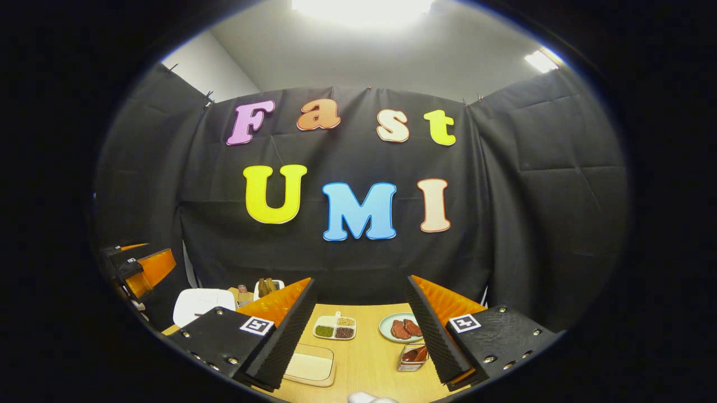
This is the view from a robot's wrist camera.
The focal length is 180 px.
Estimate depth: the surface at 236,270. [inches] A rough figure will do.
About 29 in from the camera.
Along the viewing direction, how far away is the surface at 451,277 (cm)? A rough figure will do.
I'd say 81 cm.
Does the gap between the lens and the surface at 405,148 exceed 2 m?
Nope
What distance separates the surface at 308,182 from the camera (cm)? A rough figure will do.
The camera is 82 cm from the surface at 308,182.
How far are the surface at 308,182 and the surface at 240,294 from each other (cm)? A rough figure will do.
I'd say 62 cm.
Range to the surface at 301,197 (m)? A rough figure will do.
Close to 0.81 m.
